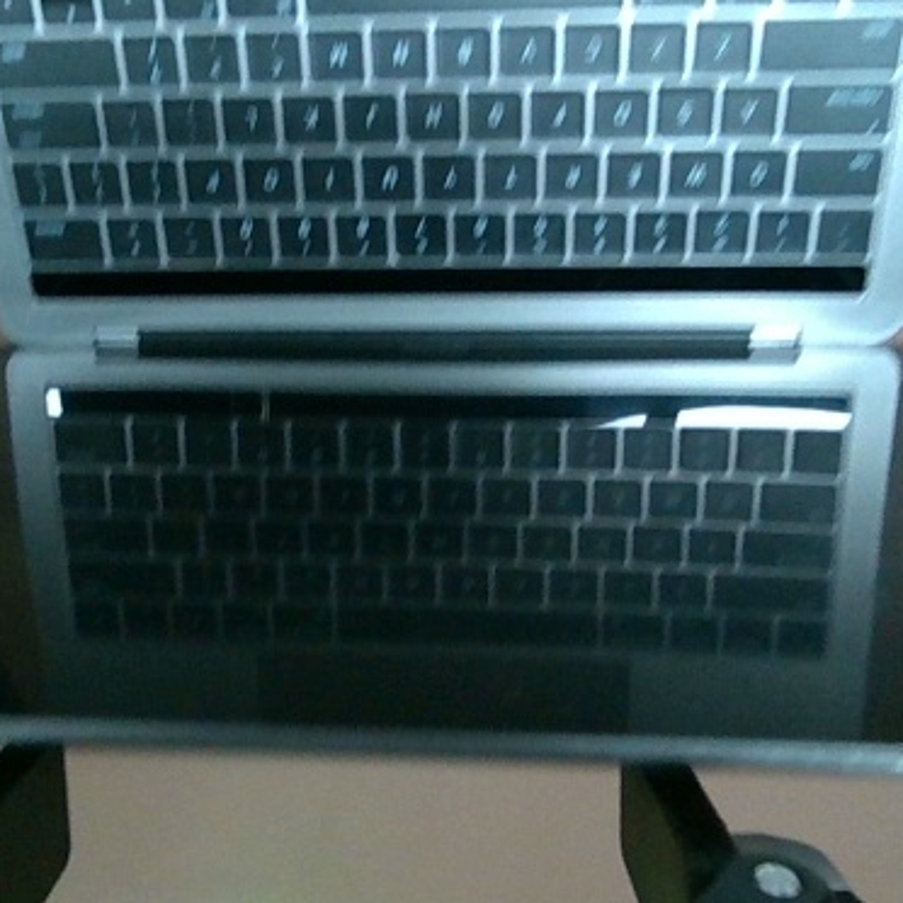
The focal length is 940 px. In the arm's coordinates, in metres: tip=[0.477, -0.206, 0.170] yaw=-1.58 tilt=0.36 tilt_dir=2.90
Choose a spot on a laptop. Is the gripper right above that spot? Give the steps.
Laptop: at (452, 166)
Where the gripper would land: (417, 365)
Offset right in the image: about 0.012 m
Offset up in the image: about 0.066 m
Image right, in the arm's axes = (cos(yaw), sin(yaw)) = (cos(-1.58), sin(-1.58)) = (-0.009, -1.000)
Image up, in the arm's axes = (-sin(yaw), cos(yaw)) = (1.000, -0.009)
Move = offset right * image right + offset up * image up = 0.012 * (-0.009, -1.000) + 0.066 * (1.000, -0.009) = (0.066, -0.013) m
Target = tip + move = (0.477, -0.206) + (0.066, -0.013) = (0.543, -0.219) m
Length of the move = sqrt(0.066^2 + (-0.013)^2) = 0.067 m
Lined up (within 0.02 m)? 0.067 >= 0.02, so no
